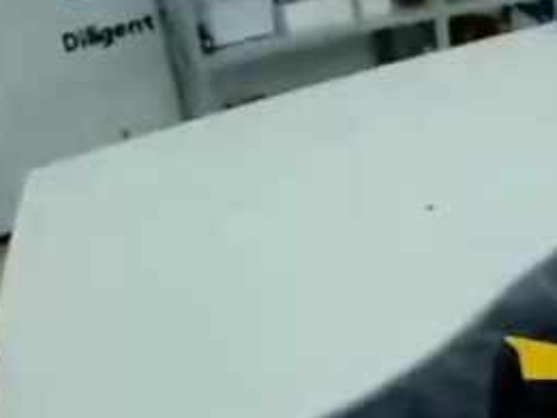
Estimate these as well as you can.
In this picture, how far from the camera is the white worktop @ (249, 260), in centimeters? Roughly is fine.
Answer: 46
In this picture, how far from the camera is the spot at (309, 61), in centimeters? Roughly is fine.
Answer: 277
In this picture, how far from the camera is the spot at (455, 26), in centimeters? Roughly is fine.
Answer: 309
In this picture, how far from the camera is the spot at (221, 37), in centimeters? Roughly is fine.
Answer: 217
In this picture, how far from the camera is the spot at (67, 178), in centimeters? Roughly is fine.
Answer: 76
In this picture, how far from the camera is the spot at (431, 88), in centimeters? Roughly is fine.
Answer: 87
